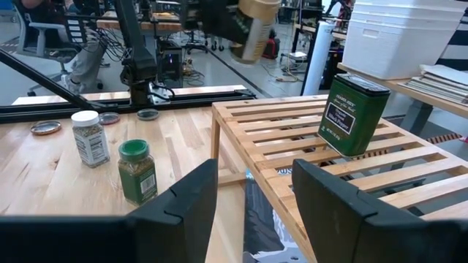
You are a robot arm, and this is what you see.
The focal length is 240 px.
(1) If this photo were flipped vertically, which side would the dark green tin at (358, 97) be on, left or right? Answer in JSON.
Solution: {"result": "right"}
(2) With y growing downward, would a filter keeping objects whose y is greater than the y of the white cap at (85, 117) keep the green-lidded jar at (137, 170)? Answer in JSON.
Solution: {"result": "yes"}
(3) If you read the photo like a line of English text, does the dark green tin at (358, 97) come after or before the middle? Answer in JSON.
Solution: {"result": "after"}
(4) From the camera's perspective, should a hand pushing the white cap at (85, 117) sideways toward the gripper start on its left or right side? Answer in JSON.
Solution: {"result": "left"}
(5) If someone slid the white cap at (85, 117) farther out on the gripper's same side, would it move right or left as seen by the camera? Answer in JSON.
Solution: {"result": "left"}
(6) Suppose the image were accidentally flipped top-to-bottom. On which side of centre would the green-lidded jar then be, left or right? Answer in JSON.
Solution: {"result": "left"}
